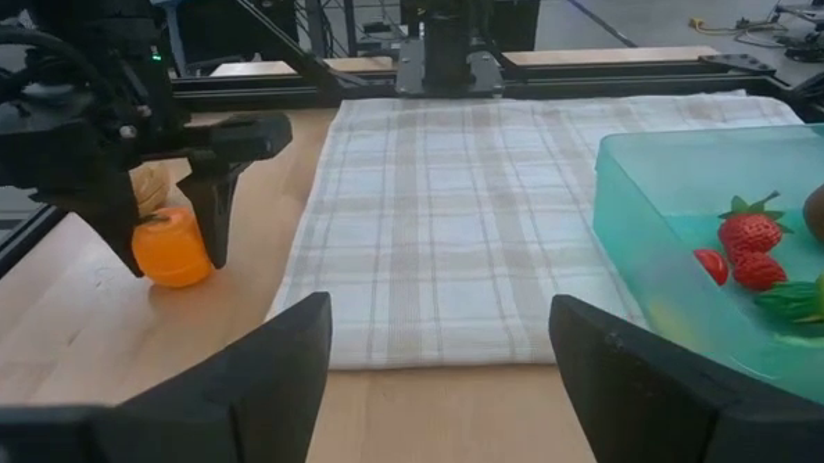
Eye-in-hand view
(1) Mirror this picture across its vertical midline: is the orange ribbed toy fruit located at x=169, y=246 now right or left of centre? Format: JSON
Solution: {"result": "right"}
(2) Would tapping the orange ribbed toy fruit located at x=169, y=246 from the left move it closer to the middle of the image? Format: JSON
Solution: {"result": "yes"}
